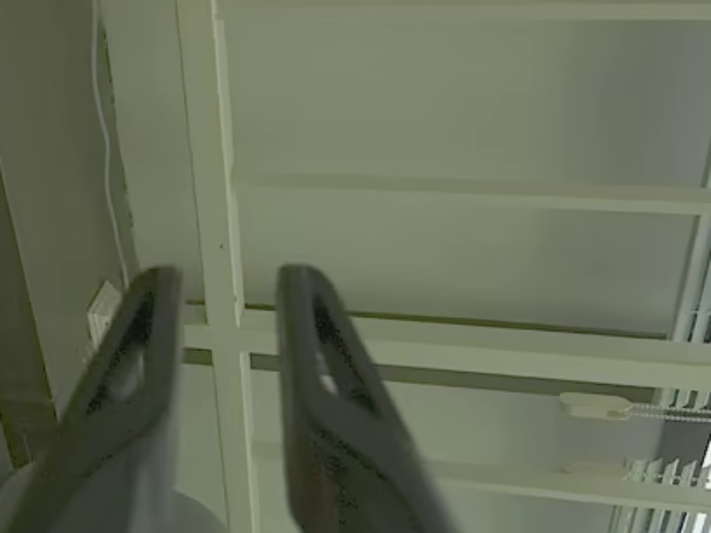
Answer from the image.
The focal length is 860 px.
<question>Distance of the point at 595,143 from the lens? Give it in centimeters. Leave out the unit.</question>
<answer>109.8</answer>
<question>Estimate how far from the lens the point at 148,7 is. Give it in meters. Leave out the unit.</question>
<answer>1.020</answer>
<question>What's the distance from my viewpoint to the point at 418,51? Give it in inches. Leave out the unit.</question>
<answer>41.4</answer>
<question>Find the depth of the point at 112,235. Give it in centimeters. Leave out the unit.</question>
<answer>106.3</answer>
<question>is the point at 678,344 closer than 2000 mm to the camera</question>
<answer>yes</answer>
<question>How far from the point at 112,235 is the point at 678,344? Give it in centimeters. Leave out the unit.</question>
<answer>67.2</answer>
